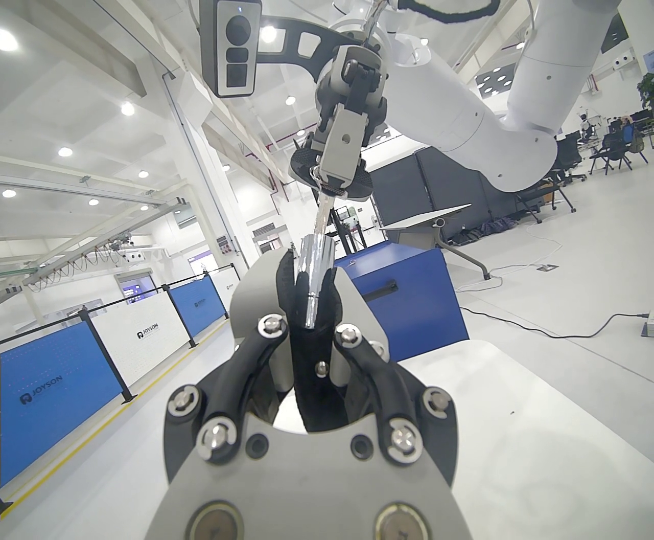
Ranking the point at 349,124 and the point at 283,167 by distance from the camera, which comes out farther? Format: JSON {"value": "point at 283,167"}
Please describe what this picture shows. A robotic gripper holds a shiny metallic object in front of a second gripper on a white robot arm, inside a large, bright indoor facility with blue and white barrier panels.
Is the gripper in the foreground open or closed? The gripper is closed around a shiny metallic object.
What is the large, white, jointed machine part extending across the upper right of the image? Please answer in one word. Arm
The point at pixel 317,260 — depth? In feet, please. Format: JSON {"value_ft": 0.4}
